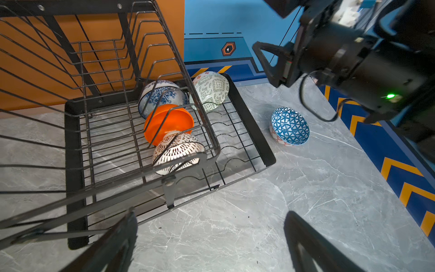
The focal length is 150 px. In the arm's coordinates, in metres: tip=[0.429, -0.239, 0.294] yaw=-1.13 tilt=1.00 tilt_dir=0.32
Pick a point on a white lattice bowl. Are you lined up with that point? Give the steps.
White lattice bowl: pixel (177, 150)
Where the gripper would land, going straight down: (186, 226)
Offset right in the picture ~ -0.030 m
Offset up in the picture ~ 0.112 m
Picture right, in the arm's axes = (cos(yaw), sin(yaw)) = (cos(-1.13), sin(-1.13)) = (0.427, -0.904)
Picture up, in the arm's axes = (-sin(yaw), cos(yaw)) = (0.904, 0.427)
Move = offset right * picture right + offset up * picture up = -0.030 * (0.427, -0.904) + 0.112 * (0.904, 0.427) = (0.088, 0.075) m
Target = tip + move = (0.429, -0.239) + (0.088, 0.075) = (0.517, -0.164) m
Distance to move = sqrt(0.088**2 + 0.075**2) = 0.116 m
Lined up (within 0.02 m)? 0.116 >= 0.02, so no
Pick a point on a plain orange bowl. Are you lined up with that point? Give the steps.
Plain orange bowl: pixel (168, 123)
Where the gripper would land, going straight down: (186, 226)
Offset right in the picture ~ -0.056 m
Offset up in the picture ~ 0.183 m
Picture right, in the arm's axes = (cos(yaw), sin(yaw)) = (cos(-1.13), sin(-1.13)) = (0.427, -0.904)
Picture up, in the arm's axes = (-sin(yaw), cos(yaw)) = (0.904, 0.427)
Move = offset right * picture right + offset up * picture up = -0.056 * (0.427, -0.904) + 0.183 * (0.904, 0.427) = (0.142, 0.129) m
Target = tip + move = (0.429, -0.239) + (0.142, 0.129) = (0.571, -0.110) m
Distance to move = sqrt(0.142**2 + 0.129**2) = 0.192 m
Lined up (within 0.02 m)? 0.192 >= 0.02, so no
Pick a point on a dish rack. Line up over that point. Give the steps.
Dish rack: pixel (74, 153)
Where the gripper would land, going straight down: (186, 226)
Offset right in the picture ~ -0.238 m
Offset up in the picture ~ 0.124 m
Picture right, in the arm's axes = (cos(yaw), sin(yaw)) = (cos(-1.13), sin(-1.13)) = (0.427, -0.904)
Picture up, in the arm's axes = (-sin(yaw), cos(yaw)) = (0.904, 0.427)
Move = offset right * picture right + offset up * picture up = -0.238 * (0.427, -0.904) + 0.124 * (0.904, 0.427) = (0.010, 0.268) m
Target = tip + move = (0.429, -0.239) + (0.010, 0.268) = (0.439, 0.029) m
Distance to move = sqrt(0.010**2 + 0.268**2) = 0.268 m
Already lined up (within 0.02 m)? 0.268 >= 0.02, so no
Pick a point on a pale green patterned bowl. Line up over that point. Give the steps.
Pale green patterned bowl: pixel (212, 90)
Where the gripper would land, going straight down: (186, 226)
Offset right in the picture ~ 0.043 m
Offset up in the picture ~ 0.292 m
Picture right, in the arm's axes = (cos(yaw), sin(yaw)) = (cos(-1.13), sin(-1.13)) = (0.427, -0.904)
Picture up, in the arm's axes = (-sin(yaw), cos(yaw)) = (0.904, 0.427)
Move = offset right * picture right + offset up * picture up = 0.043 * (0.427, -0.904) + 0.292 * (0.904, 0.427) = (0.282, 0.086) m
Target = tip + move = (0.429, -0.239) + (0.282, 0.086) = (0.711, -0.153) m
Distance to move = sqrt(0.282**2 + 0.086**2) = 0.295 m
Already lined up (within 0.02 m)? 0.295 >= 0.02, so no
